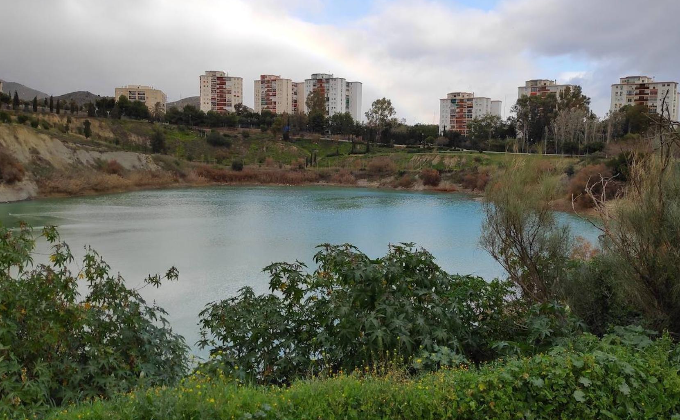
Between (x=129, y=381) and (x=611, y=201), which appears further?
(x=611, y=201)

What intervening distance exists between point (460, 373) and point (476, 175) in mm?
44834

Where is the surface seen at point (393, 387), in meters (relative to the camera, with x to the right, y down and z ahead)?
(0.36, 1.19, 3.58)

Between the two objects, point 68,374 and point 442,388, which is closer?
point 442,388

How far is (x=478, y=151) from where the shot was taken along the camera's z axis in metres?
62.9

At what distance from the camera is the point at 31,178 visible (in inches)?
1520

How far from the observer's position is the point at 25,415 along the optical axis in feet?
11.7

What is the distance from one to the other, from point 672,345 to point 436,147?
210ft

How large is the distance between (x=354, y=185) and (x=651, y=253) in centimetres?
4809

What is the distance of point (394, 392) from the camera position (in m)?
3.53

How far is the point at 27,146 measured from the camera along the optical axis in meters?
42.8

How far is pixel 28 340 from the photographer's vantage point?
14.0 feet

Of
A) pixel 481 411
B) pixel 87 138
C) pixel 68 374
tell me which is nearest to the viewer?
pixel 481 411

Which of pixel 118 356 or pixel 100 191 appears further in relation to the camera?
pixel 100 191

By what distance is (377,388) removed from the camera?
141 inches

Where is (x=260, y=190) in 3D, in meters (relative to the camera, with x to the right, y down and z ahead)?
(-6.76, -1.66, 45.91)

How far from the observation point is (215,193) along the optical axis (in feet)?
137

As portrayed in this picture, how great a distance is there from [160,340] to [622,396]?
12.7 ft

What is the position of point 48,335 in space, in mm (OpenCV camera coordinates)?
(-2213, 959, 4146)

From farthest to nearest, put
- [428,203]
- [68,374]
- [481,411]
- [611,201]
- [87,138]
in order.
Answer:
1. [87,138]
2. [428,203]
3. [611,201]
4. [68,374]
5. [481,411]

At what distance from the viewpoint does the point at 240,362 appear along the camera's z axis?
493 cm

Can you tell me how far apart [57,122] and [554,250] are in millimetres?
62665

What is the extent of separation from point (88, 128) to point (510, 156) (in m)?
57.1
